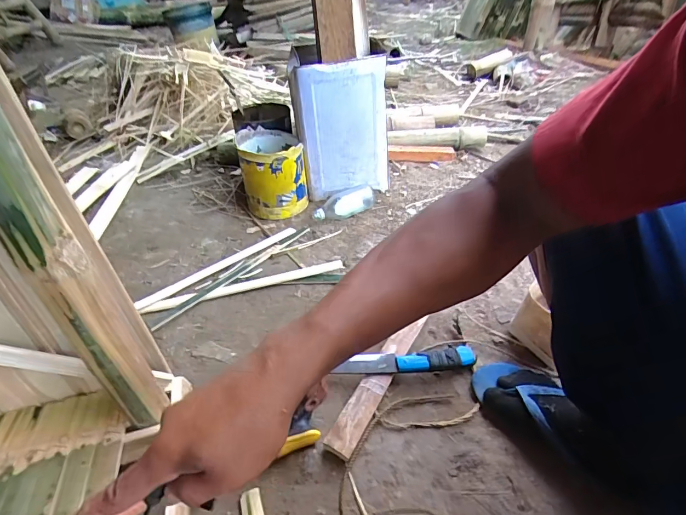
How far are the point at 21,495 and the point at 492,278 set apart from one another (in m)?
0.461

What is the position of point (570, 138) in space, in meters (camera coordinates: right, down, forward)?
(0.148, -0.078, 0.265)

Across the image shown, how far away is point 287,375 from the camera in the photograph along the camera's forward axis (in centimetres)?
25.8

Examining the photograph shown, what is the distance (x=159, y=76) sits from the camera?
148.3cm

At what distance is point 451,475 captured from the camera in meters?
0.558

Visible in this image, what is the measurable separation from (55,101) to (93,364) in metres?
2.387

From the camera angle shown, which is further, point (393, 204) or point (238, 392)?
point (393, 204)

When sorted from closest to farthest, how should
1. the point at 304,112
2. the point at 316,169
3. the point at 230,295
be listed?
1. the point at 230,295
2. the point at 304,112
3. the point at 316,169

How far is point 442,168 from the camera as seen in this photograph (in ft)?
4.321

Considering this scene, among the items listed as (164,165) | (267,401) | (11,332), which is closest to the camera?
(267,401)

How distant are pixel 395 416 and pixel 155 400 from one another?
359 millimetres

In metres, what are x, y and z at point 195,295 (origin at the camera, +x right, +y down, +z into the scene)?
(-0.300, 0.077, 0.827)

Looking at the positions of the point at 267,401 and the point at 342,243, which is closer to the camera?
the point at 267,401

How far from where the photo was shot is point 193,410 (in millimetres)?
260

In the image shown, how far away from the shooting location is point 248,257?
0.930m

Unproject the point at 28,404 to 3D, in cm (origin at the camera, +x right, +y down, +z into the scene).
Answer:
(-34.5, 16.1, 44.4)

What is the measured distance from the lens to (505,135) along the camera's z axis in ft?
5.048

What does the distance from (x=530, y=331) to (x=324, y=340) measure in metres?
0.547

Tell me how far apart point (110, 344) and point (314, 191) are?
0.837m

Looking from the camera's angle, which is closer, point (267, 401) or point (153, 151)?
point (267, 401)

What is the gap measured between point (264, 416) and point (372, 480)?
0.376 metres

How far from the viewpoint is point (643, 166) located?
0.238 meters

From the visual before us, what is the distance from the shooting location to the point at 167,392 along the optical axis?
45.3 cm
